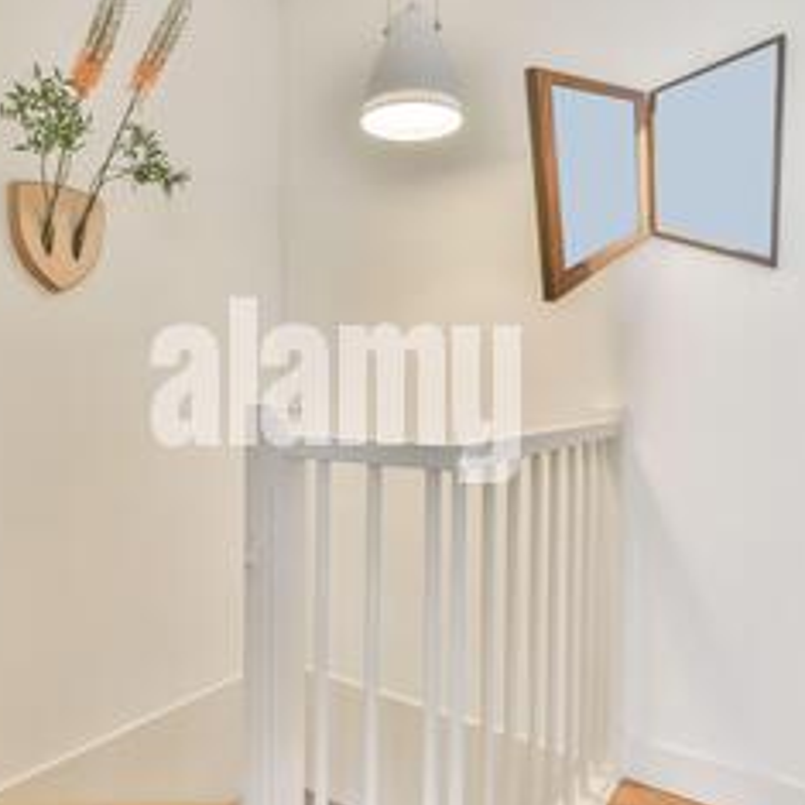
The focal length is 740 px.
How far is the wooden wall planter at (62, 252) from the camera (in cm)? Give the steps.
Edges: (48, 185), (48, 292)
True span ≈ 26.5 cm
Apparent span = 292 - 185 = 107 px
Depth = focal length × true span / apparent span = 740 × 26.5 / 107 = 183.3 cm
